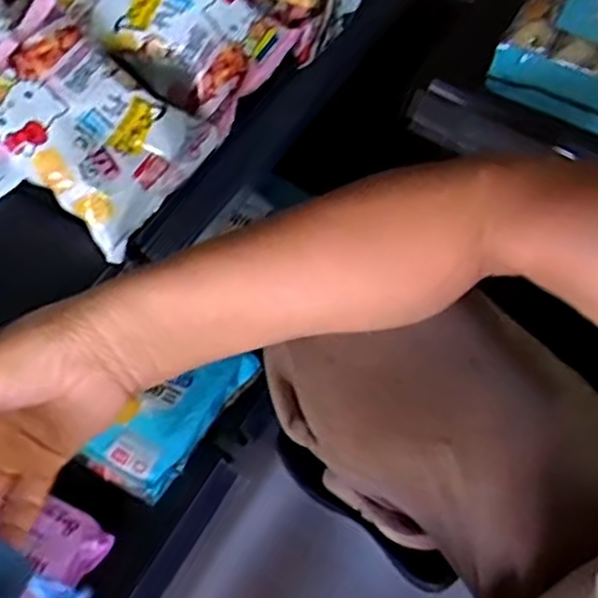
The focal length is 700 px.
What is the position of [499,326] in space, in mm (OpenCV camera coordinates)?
(131, 18, 459)

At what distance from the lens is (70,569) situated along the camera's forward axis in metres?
0.702

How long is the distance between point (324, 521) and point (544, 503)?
15.54 inches

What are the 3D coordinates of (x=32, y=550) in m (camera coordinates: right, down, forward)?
(-0.255, 0.240, 0.694)

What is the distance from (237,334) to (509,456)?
0.669 ft

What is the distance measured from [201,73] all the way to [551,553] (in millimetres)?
439

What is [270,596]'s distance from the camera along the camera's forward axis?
0.797m

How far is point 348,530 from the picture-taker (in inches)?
32.23

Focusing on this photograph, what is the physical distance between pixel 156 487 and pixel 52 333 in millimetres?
429

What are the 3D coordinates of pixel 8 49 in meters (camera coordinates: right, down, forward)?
(-0.213, -0.183, 0.513)

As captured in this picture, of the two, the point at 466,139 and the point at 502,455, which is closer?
the point at 502,455

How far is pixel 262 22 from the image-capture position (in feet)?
1.938

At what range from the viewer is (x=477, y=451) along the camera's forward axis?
0.456 metres

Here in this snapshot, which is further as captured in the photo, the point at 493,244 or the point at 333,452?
the point at 333,452

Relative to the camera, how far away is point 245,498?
0.816 m

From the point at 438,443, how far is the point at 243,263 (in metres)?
0.189

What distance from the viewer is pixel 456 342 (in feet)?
1.440

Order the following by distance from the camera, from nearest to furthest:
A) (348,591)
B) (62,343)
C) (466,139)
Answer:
(62,343)
(466,139)
(348,591)

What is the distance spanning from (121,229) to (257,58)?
0.646 feet

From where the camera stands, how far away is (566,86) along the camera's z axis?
59.2 cm

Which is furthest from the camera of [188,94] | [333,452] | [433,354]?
[188,94]

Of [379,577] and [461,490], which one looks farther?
[379,577]

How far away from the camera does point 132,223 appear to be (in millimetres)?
518
